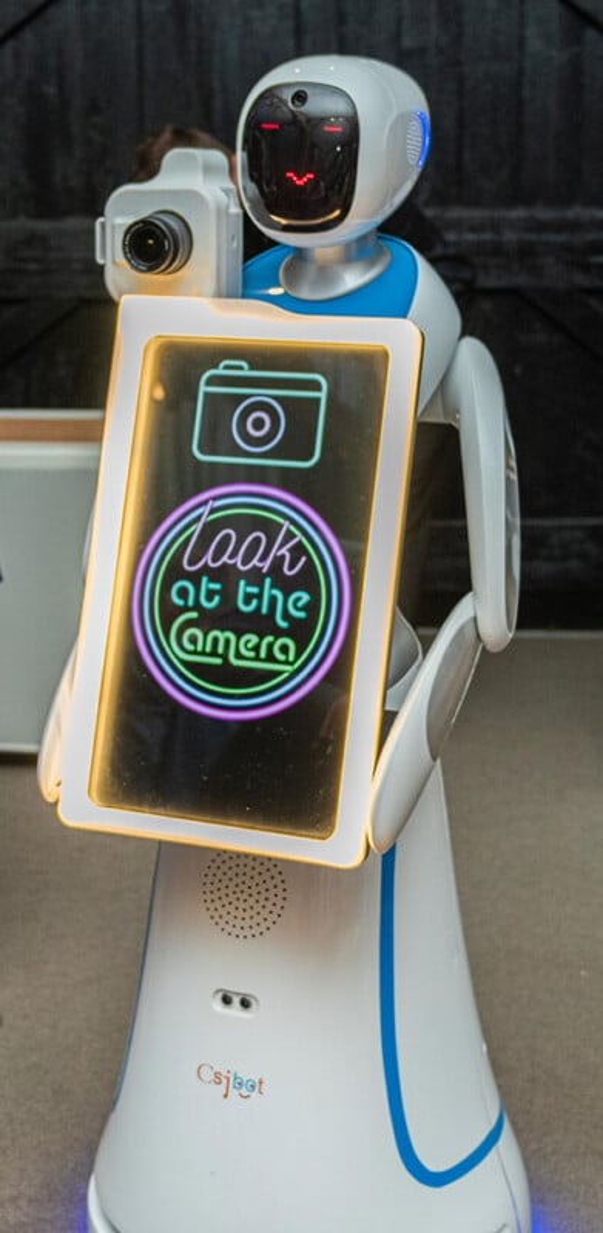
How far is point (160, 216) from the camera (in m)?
1.327
